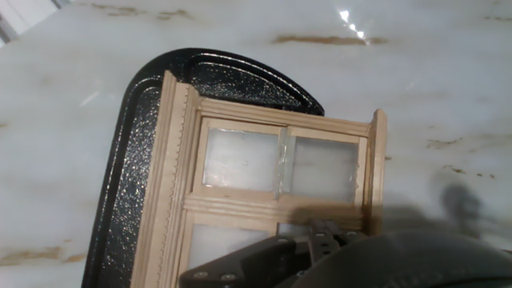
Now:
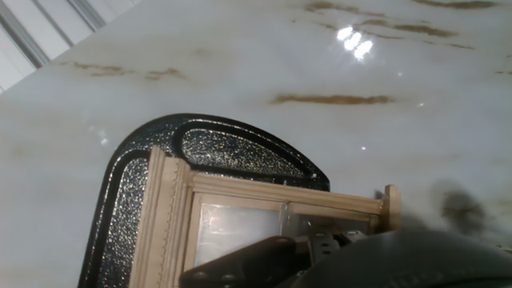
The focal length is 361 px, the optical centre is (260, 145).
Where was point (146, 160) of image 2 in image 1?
[159, 88]
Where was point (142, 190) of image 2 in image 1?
[156, 115]
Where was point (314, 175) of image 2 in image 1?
[310, 104]
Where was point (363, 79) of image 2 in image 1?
[358, 22]
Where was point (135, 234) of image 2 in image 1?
[150, 152]
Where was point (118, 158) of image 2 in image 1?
[135, 85]
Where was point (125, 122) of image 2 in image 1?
[139, 58]
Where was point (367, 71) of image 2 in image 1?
[362, 14]
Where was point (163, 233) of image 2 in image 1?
[175, 147]
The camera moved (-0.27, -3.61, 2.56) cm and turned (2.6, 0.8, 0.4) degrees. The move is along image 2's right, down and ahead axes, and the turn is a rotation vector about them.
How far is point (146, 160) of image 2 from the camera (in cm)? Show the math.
In image 1: (159, 88)
Lens distortion: small
With the camera's turn undone = (159, 88) rotated by (-2.6, -0.8, -0.4) degrees = (154, 105)
Disparity in y = 105 - 160 = -55 px
Pixels from centre = 105 - 145 = -40 px
Depth = (focal length × move down - pixels from centre × move ahead) / disparity = (361 × (-3.61) - (-40) × 2.56) / (-55) = (-1303.21 - (-102.4)) / (-55) = -1200.81 / (-55) = 21.8 cm
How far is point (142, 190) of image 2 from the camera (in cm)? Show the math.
In image 1: (156, 115)
Lens distortion: small
With the camera's turn undone = (156, 115) rotated by (-2.6, -0.8, -0.4) degrees = (151, 132)
Disparity in y = 132 - 190 = -58 px
Pixels from centre = 132 - 145 = -13 px
Depth = (focal length × move down - pixels from centre × move ahead) / disparity = (361 × (-3.61) - (-13) × 2.56) / (-58) = (-1303.21 - (-33.28)) / (-58) = -1269.93 / (-58) = 21.9 cm
